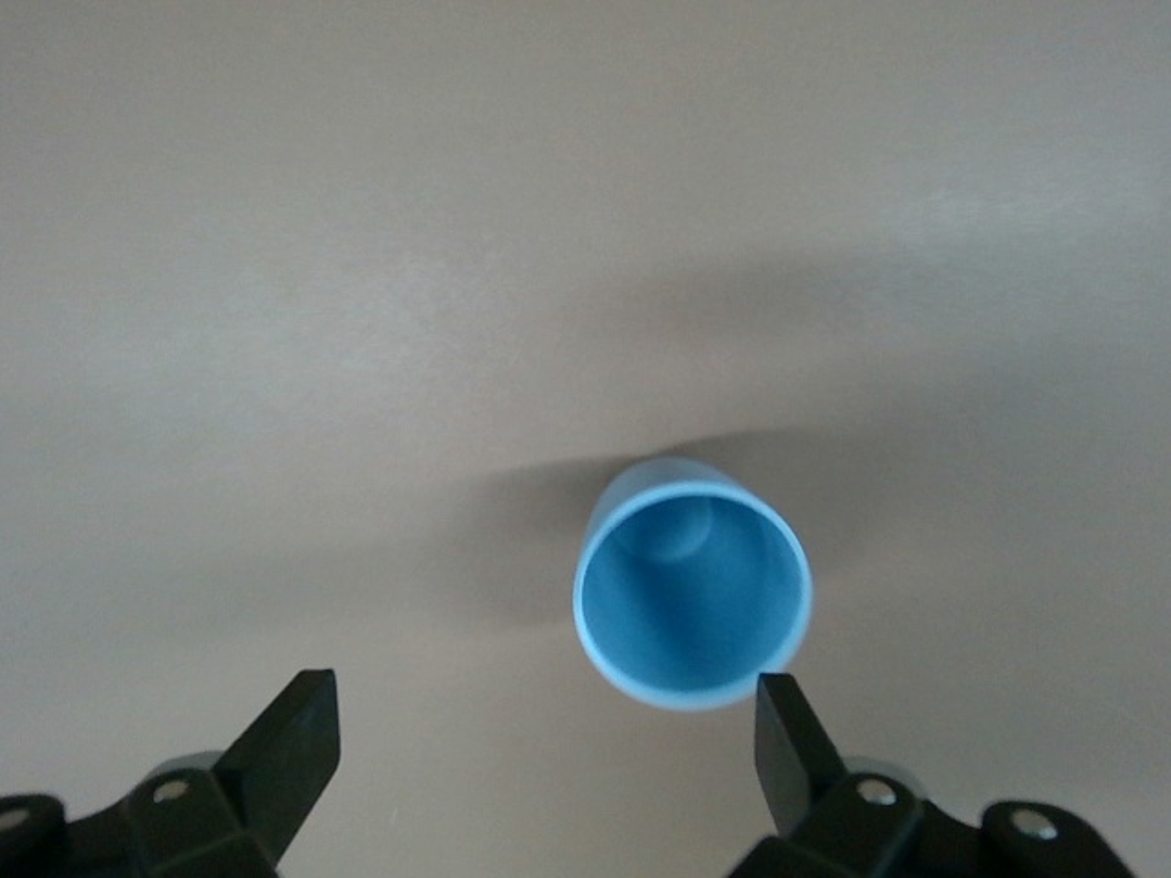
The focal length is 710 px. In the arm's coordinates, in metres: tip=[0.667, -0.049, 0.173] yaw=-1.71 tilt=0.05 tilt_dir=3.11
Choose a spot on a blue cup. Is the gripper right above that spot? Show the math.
Blue cup: pixel (692, 589)
Going straight down, the gripper lands at: (567, 531)
Gap right in the picture ≈ 0.054 m
Gap up in the picture ≈ -0.020 m
Picture right, in the arm's axes = (cos(yaw), sin(yaw)) = (cos(-1.71), sin(-1.71)) = (-0.139, -0.990)
Picture up, in the arm's axes = (-sin(yaw), cos(yaw)) = (0.990, -0.139)
Move = gap right · picture right + gap up · picture up = 0.054 · (-0.139, -0.990) + (-0.020) · (0.990, -0.139) = (-0.027, -0.051) m
New position = tip + move = (0.667, -0.049) + (-0.027, -0.051) = (0.640, -0.100) m
Length of the move = √((-0.027)² + (-0.051)²) = 0.058 m
Lined up (within 0.02 m)? 0.058 ≥ 0.02, so no
